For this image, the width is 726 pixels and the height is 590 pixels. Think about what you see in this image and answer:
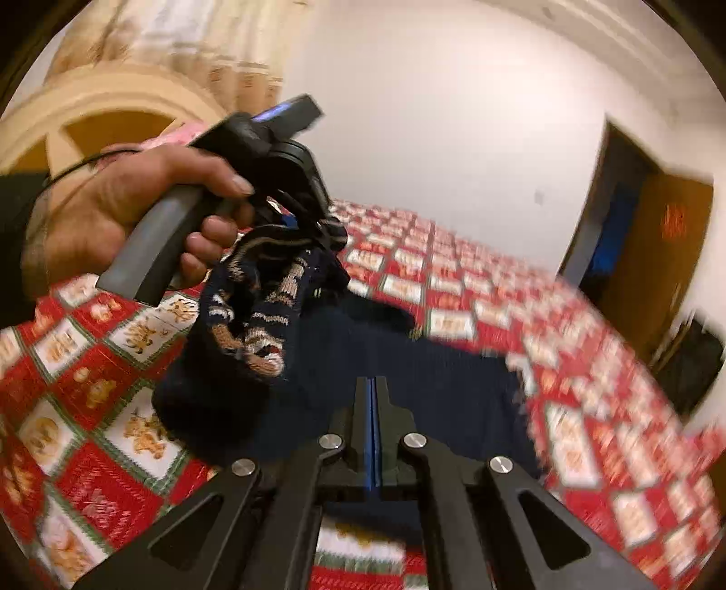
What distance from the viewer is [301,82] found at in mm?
1400

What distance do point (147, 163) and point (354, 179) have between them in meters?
1.87

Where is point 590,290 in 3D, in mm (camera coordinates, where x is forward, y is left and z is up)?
(3150, -3324, 332)

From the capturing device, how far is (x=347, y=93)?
1476 mm

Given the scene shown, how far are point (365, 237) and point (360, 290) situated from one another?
32.1cm

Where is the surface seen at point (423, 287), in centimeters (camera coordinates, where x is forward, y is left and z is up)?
(52.1, -10.9, 4.8)

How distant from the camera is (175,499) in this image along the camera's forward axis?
0.12 metres

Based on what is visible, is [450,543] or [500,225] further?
[500,225]

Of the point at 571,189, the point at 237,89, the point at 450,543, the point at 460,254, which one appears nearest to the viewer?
the point at 450,543

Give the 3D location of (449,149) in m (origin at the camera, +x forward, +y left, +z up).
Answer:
(1.640, -0.583, 1.137)

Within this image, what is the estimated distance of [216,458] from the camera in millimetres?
157

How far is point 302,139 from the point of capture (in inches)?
64.34

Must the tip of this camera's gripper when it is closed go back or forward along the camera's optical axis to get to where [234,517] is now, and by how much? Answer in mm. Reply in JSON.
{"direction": "back", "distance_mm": 83}

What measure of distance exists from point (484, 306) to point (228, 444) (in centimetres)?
49.3

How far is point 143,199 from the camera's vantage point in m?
0.11

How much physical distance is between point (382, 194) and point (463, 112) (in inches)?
34.29

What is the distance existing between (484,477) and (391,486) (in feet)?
0.09

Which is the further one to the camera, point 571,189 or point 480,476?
point 571,189

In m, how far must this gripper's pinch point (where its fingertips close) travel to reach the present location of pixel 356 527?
0.10

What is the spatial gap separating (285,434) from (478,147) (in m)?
2.08

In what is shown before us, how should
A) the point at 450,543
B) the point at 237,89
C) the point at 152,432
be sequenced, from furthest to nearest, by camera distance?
the point at 237,89 > the point at 152,432 > the point at 450,543

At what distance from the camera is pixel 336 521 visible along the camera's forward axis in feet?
0.47

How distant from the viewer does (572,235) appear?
1.78m

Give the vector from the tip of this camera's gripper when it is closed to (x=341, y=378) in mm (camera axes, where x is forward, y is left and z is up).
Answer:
(122, 24, -24)

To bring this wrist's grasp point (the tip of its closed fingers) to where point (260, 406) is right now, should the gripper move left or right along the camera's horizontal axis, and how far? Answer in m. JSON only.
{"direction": "left", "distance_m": 0.084}

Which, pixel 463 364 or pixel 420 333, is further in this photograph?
pixel 420 333

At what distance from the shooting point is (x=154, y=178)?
113 mm
